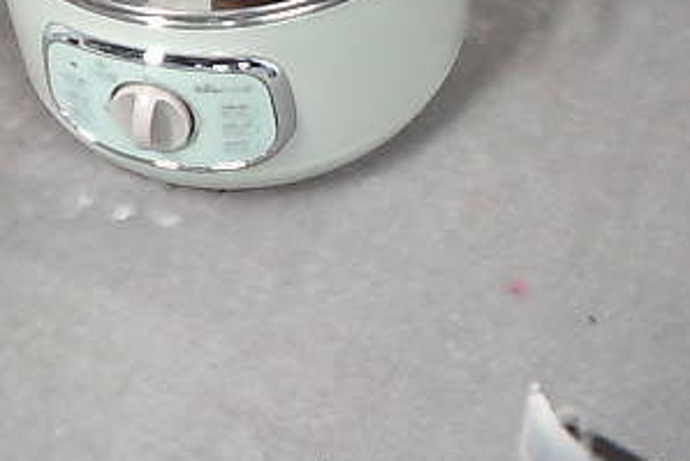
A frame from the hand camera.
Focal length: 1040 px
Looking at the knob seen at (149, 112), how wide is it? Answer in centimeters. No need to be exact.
4 centimeters.

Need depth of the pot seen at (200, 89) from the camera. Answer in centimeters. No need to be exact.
45 centimeters.

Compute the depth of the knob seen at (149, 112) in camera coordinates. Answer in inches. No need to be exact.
18 inches.

